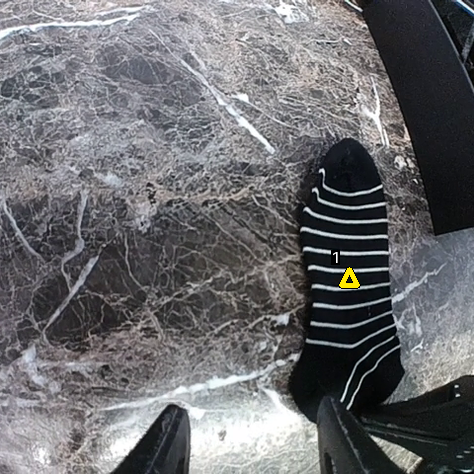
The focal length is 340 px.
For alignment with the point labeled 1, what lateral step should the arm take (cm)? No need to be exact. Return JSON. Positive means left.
{"left_cm": -6}
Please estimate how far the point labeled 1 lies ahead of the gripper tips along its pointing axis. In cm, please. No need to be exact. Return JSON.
{"value_cm": 12}
